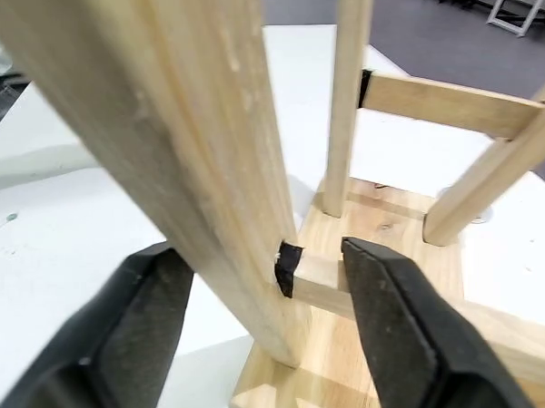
Q: Of the spot at pixel (450,251) and the spot at pixel (332,389), which one is farther from the camera?
A. the spot at pixel (332,389)
B. the spot at pixel (450,251)
A: B
Q: The spot at pixel (400,228) and the spot at pixel (328,368): distance?
A. 10.1 cm
B. 14.5 cm
A: B
Q: I want to know how far the spot at pixel (450,251) is from the spot at pixel (74,15).
A. 9.0 cm
B. 15.9 cm
C. 28.3 cm
A: C
Q: Could you estimate how far the spot at pixel (26,282) is from the camera?
A. 32.6 cm
B. 21.8 cm
C. 14.6 cm
A: B
Q: How far does the camera sit from the spot at pixel (400,228)?
A. 17.4 cm
B. 8.1 cm
C. 25.5 cm
D. 11.9 cm
A: C
Q: I'd like the distance from the camera to the spot at pixel (74,15).
A. 7.4 cm
B. 4.2 cm
A: A
Q: Looking at this photo, what's the depth of the spot at pixel (538,267)?
A. 16.4 cm
B. 23.9 cm
A: B
Q: How far away does the spot at pixel (328,368) sit from the point where this was shot?
A. 35.0 cm
B. 17.0 cm
A: B
